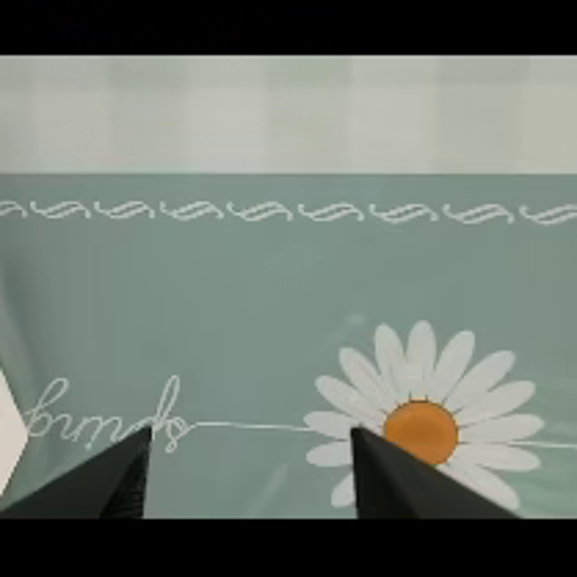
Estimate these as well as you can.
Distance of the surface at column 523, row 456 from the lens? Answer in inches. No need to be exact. ~13in
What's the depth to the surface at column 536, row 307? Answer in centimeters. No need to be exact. ~32cm
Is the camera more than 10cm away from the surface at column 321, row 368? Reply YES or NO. YES
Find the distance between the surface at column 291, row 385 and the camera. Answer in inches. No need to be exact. ~13in
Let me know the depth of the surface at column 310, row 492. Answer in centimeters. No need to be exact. ~35cm
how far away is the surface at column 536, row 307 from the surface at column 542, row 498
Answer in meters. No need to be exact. ~0.10m
